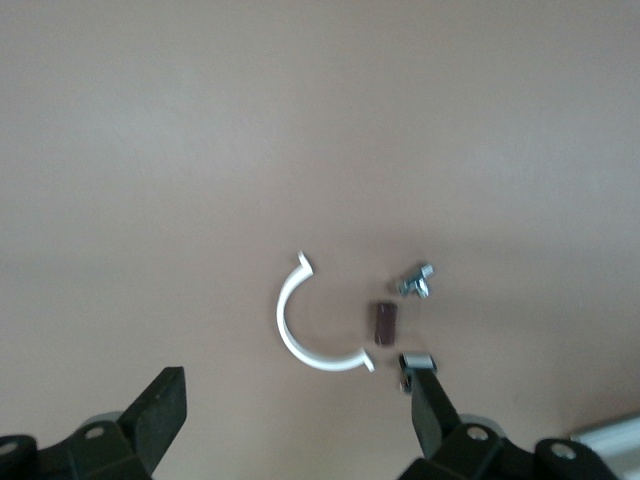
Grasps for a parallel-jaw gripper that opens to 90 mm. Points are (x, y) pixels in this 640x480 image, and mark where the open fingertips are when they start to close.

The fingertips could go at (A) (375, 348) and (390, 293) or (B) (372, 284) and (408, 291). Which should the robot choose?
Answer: A

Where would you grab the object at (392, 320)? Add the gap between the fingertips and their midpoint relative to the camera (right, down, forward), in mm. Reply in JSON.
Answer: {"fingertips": [[368, 321], [400, 322]], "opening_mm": 48, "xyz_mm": [92, 116, 580]}

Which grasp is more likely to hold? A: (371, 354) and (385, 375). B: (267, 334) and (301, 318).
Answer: B

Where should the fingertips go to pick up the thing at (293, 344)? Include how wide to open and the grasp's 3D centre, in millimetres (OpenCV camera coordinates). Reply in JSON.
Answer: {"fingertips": [[281, 343], [299, 333]], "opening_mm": 31, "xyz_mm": [-49, 141, 579]}

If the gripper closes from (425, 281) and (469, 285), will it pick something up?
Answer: No

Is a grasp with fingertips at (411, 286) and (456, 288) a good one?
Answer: No

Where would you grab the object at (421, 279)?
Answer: [[394, 276], [431, 289]]

